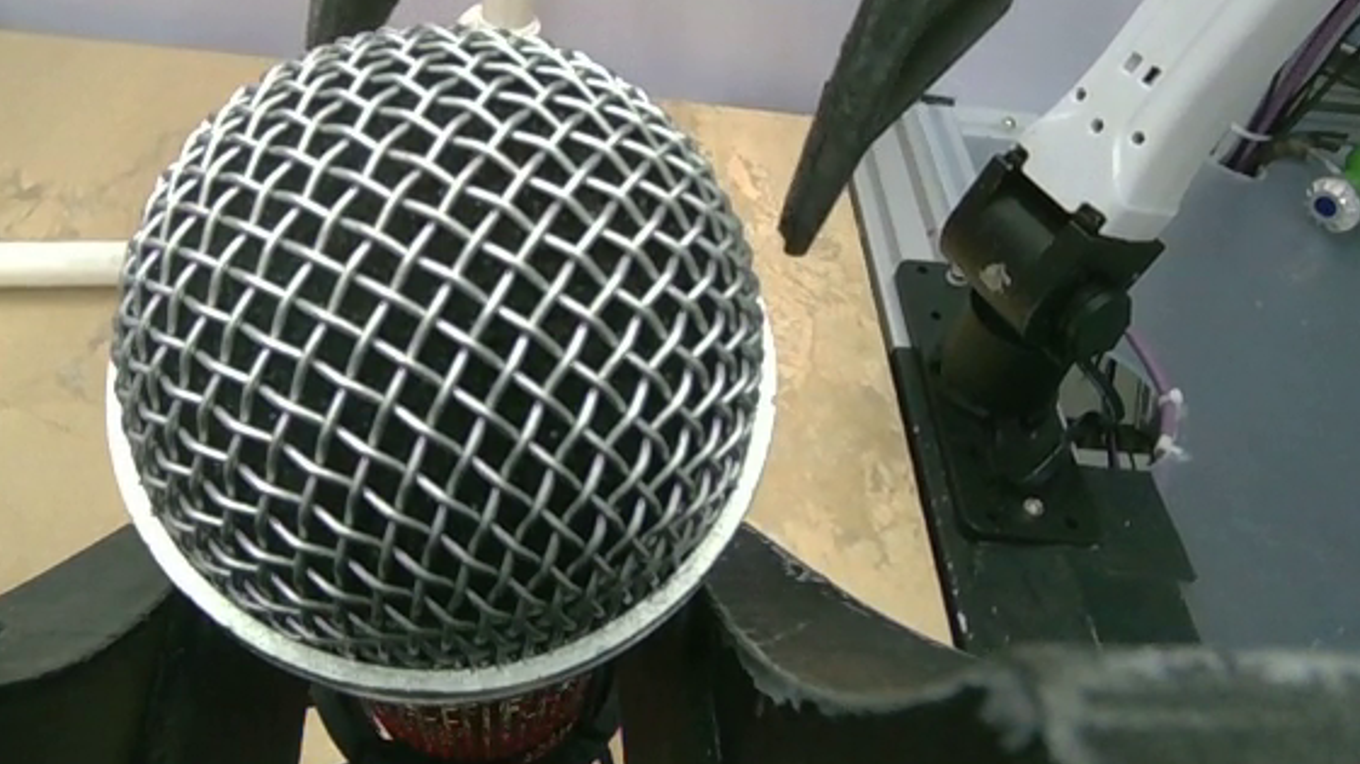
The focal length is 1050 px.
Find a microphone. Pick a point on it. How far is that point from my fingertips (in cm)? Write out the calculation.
Where the fingertips would meet: at (471, 437), depth ≈ 14.8 cm
Microphone: at (444, 391), depth ≈ 6.6 cm
Ahead = object depth − fingertip depth = 6.6 − 14.8 = -8.2 cm
Right of the fingertips ≈ 0.3 cm
Down from the fingertips ≈ -1.6 cm
Total distance = √(ahead² + right² + down²) = √((-8.2)² + 0.3² + (-1.6)²) = 8.4 cm
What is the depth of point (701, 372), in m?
0.074
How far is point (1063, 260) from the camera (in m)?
0.466
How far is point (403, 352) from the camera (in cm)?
6.7
